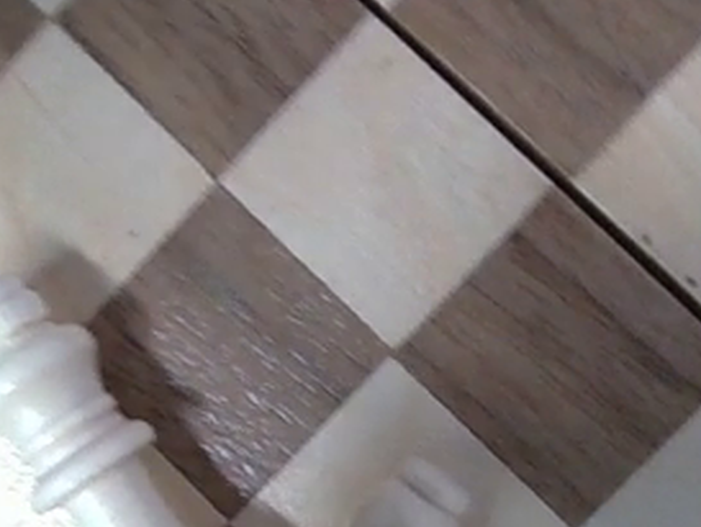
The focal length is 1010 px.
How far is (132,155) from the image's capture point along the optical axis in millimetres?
127

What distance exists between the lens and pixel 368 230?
0.407 ft

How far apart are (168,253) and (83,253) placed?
0.037 ft

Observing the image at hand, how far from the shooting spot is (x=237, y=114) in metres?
0.13

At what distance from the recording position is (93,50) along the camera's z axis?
0.419ft

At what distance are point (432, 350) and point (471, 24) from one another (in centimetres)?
4.0

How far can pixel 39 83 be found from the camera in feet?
0.42

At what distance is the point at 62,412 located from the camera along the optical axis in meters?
0.11

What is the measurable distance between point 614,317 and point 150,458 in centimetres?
6.0

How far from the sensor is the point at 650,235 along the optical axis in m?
0.12

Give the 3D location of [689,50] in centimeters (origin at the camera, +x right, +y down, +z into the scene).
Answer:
(4.1, -2.6, 12.1)

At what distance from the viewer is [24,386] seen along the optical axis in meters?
0.11

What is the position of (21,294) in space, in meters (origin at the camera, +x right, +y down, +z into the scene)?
(-0.039, 0.004, 0.118)

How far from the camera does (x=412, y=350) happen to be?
123 millimetres

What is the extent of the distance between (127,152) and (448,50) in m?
0.04

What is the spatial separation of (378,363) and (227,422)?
0.02 m

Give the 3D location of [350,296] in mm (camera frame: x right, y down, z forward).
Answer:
(0, 4, 124)

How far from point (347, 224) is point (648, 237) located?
3.6 cm
